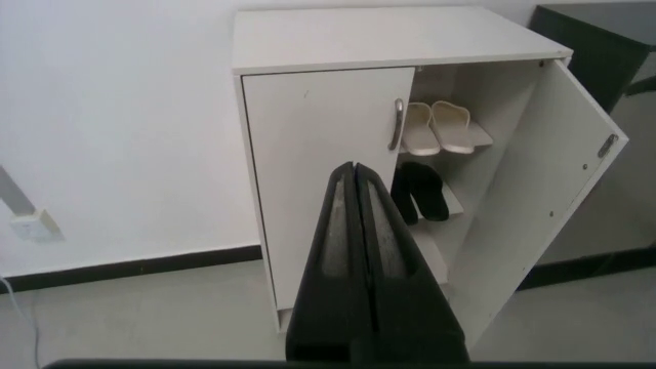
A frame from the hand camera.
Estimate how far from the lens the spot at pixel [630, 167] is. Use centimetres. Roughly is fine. about 72 cm
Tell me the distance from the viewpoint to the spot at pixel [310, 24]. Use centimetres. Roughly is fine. about 55 cm
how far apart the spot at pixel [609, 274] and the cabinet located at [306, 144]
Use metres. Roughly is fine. about 1.18 m
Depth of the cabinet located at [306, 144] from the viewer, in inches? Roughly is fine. about 20 in
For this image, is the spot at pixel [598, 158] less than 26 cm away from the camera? no
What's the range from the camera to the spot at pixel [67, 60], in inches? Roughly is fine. about 24 in
